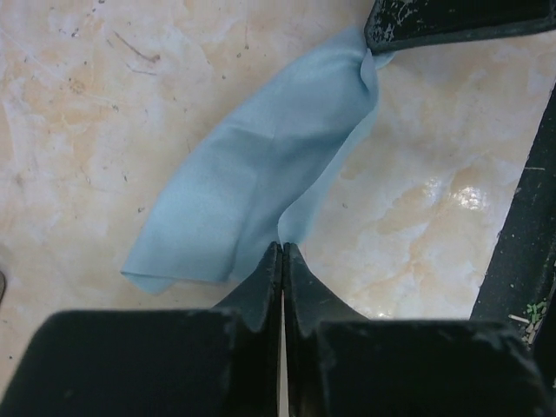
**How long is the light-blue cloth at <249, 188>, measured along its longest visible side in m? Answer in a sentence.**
It's 0.134 m long.

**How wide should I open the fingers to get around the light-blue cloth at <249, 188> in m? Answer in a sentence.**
My estimate is 0.058 m.

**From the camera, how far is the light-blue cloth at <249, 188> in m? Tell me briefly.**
0.151 m, roughly.

